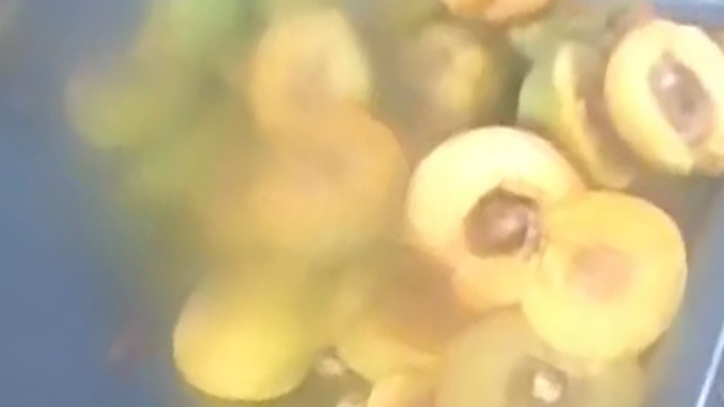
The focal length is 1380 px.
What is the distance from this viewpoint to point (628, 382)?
46.1cm

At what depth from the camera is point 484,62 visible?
0.55 meters

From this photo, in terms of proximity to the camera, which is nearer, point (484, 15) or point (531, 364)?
point (531, 364)

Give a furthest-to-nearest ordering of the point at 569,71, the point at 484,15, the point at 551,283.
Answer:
the point at 484,15
the point at 569,71
the point at 551,283

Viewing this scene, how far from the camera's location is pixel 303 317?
0.53m

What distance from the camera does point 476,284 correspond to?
50.0 cm

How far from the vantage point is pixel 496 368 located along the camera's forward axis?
485 millimetres

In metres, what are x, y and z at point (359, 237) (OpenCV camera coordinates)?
(-0.001, 0.013, 0.515)

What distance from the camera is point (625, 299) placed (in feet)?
1.48

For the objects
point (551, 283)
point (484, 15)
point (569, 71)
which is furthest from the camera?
point (484, 15)

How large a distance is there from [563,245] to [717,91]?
0.397ft

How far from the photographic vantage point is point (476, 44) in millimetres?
560

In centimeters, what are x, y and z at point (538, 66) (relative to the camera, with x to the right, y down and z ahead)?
(7.0, -5.4, 54.3)

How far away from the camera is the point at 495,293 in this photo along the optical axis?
494mm

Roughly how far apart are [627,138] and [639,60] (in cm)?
3.3

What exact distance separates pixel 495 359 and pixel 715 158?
0.12 m

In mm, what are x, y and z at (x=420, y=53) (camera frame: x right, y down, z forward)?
(24, -61, 555)

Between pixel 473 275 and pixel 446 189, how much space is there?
3.3 centimetres

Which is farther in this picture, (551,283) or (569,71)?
(569,71)

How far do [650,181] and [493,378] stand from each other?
0.10 m

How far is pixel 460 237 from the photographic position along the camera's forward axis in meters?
0.50

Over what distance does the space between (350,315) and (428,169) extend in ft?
0.21
